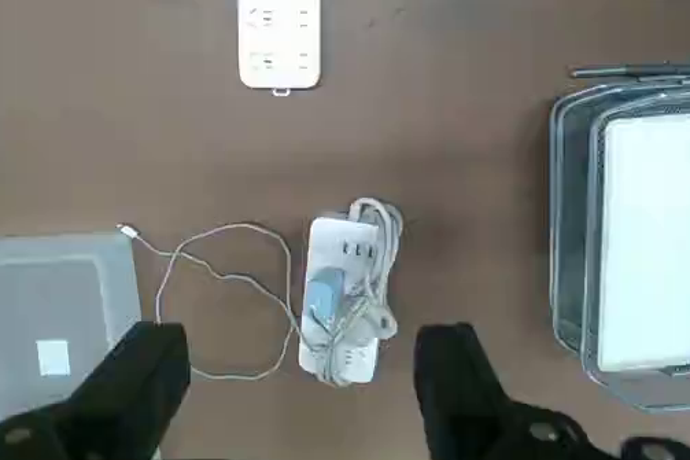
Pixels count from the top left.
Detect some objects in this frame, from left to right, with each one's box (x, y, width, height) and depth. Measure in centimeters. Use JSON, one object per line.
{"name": "white paper", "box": [36, 339, 34, 37], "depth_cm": 62.2}
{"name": "white power strip", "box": [299, 199, 103, 187], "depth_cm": 55.2}
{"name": "white charging cable", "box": [303, 198, 100, 189], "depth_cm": 55.0}

